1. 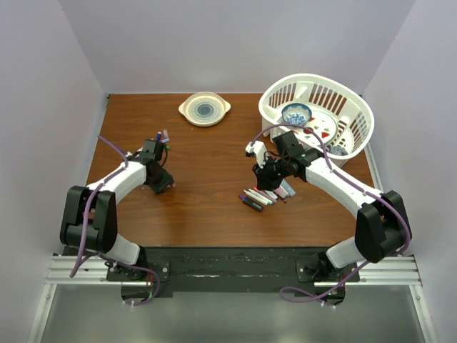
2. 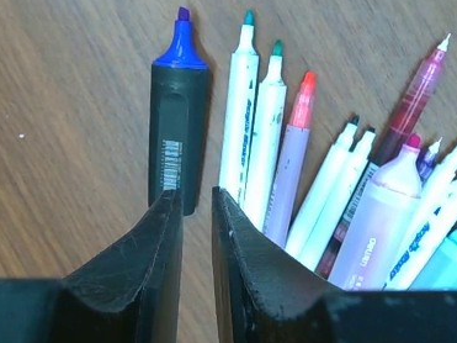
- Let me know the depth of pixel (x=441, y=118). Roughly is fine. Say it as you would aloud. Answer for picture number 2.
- twenty-two centimetres
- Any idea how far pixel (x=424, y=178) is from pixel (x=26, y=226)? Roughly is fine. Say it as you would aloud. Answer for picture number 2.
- twenty-one centimetres
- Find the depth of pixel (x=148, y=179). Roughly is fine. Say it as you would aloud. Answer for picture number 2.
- twenty-four centimetres
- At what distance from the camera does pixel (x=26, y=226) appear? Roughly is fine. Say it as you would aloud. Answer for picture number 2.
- twenty-seven centimetres
